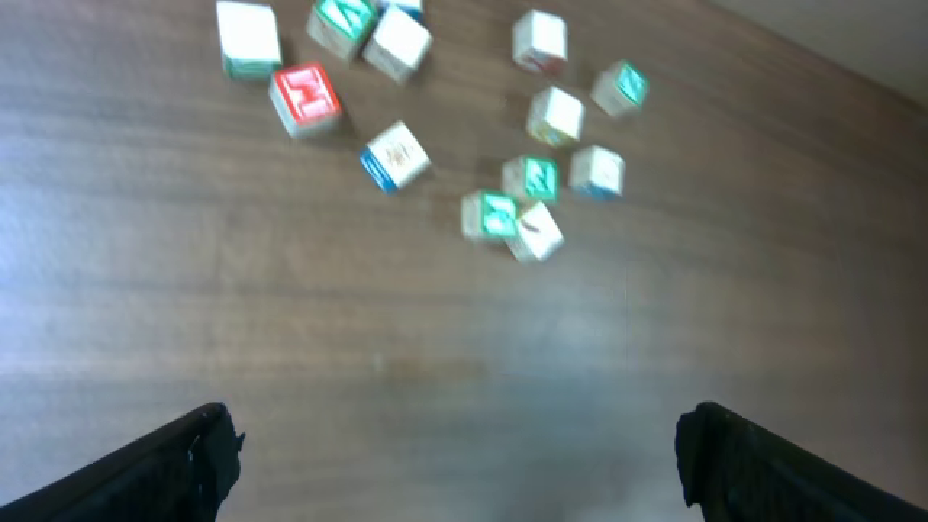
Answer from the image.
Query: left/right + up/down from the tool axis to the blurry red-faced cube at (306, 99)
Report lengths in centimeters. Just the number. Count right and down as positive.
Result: (-9.5, -3.6)
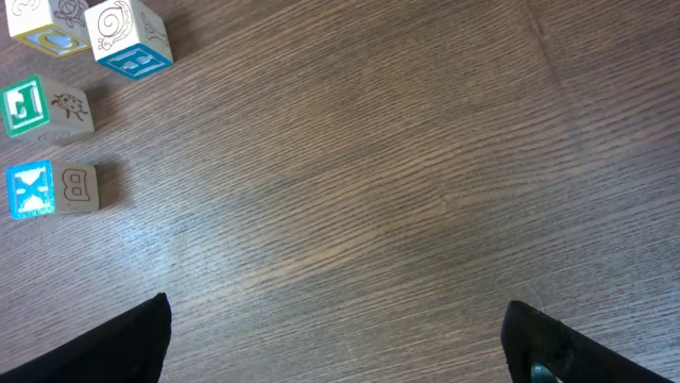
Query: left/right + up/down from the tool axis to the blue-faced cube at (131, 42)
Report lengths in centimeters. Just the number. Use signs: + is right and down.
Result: (-11.4, -6.7)
